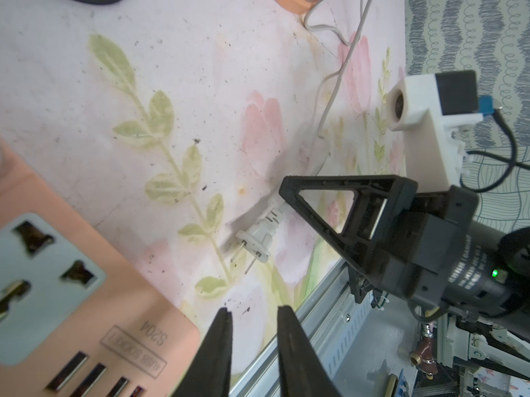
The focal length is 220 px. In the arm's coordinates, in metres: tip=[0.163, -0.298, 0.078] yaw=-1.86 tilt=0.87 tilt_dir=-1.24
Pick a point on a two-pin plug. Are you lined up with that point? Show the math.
Two-pin plug: pixel (256, 238)
Where the gripper would land if it went straight down: (184, 277)
Offset right in the picture ≈ 0.054 m
Offset up in the picture ≈ 0.018 m
Picture right, in the arm's axes = (cos(yaw), sin(yaw)) = (cos(-1.86), sin(-1.86)) = (-0.285, -0.958)
Picture up, in the arm's axes = (-sin(yaw), cos(yaw)) = (0.958, -0.285)
Move = offset right × picture right + offset up × picture up = 0.054 × (-0.285, -0.958) + 0.018 × (0.958, -0.285) = (0.002, -0.057) m
Goal = tip + move = (0.163, -0.298) + (0.002, -0.057) = (0.165, -0.355) m
Distance to move = √(0.002² + (-0.057)²) = 0.057 m
Lined up (within 0.02 m)? 0.057 ≥ 0.02, so no
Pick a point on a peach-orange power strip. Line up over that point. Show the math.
Peach-orange power strip: pixel (27, 274)
Where the gripper would land if it went straight down: (184, 277)
Offset right in the picture ≈ -0.070 m
Offset up in the picture ≈ 0.027 m
Picture right, in the arm's axes = (cos(yaw), sin(yaw)) = (cos(-1.86), sin(-1.86)) = (-0.285, -0.958)
Picture up, in the arm's axes = (-sin(yaw), cos(yaw)) = (0.958, -0.285)
Move = offset right × picture right + offset up × picture up = -0.070 × (-0.285, -0.958) + 0.027 × (0.958, -0.285) = (0.046, 0.059) m
Goal = tip + move = (0.163, -0.298) + (0.046, 0.059) = (0.209, -0.239) m
Distance to move = √(0.046² + 0.059²) = 0.075 m
Lined up already (within 0.02 m)? 0.075 ≥ 0.02, so no
